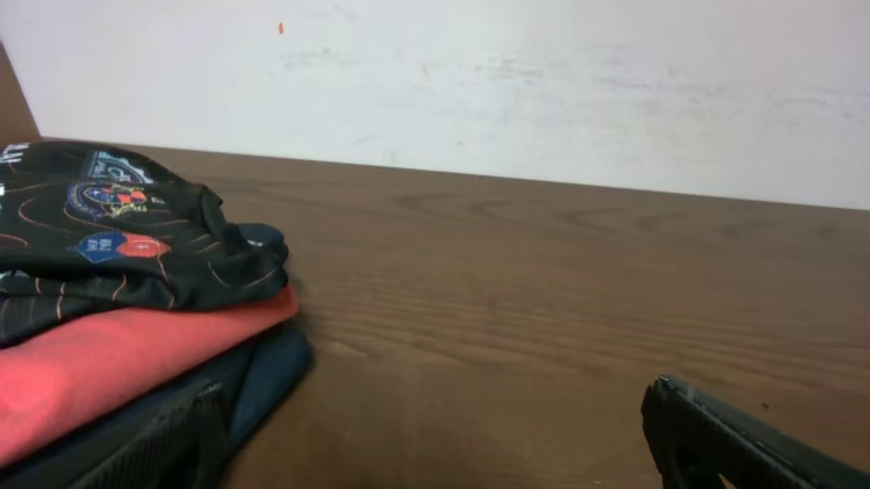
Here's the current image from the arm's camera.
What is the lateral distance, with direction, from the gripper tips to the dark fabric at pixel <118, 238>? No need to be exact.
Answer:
Best guess: 156 mm to the left.
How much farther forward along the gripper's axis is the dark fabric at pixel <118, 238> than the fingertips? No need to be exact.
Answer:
That'd be 122 mm.
